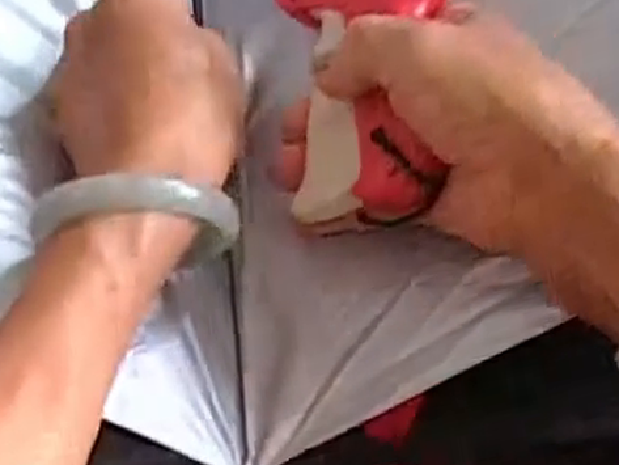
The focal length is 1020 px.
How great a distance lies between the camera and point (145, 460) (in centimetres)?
34.3

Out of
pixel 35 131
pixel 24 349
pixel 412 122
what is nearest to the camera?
pixel 24 349

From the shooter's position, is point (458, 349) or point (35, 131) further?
point (35, 131)

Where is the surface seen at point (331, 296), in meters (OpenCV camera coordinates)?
(0.009, 0.024, 0.388)

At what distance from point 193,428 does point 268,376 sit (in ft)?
0.114

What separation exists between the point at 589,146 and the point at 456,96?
47mm

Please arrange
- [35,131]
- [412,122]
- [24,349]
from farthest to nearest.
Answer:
[35,131]
[412,122]
[24,349]

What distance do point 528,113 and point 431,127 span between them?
3.7 centimetres

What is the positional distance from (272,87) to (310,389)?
14.8 centimetres

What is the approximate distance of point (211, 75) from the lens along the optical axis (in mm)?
367

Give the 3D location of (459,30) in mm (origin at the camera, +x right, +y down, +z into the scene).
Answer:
(49, -65, 333)

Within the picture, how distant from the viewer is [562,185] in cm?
31.2

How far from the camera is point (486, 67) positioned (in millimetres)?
324

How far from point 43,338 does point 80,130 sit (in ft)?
0.338

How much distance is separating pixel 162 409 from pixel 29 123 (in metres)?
0.126

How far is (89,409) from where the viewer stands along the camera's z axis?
30.7 centimetres

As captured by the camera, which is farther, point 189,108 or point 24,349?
point 189,108

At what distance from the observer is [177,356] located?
0.367 meters

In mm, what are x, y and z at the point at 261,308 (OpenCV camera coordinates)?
(-19, 29, 391)

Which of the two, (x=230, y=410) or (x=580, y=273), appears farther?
(x=230, y=410)

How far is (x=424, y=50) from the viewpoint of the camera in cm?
33.4

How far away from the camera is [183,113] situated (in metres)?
0.353

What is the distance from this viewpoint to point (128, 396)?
1.152ft
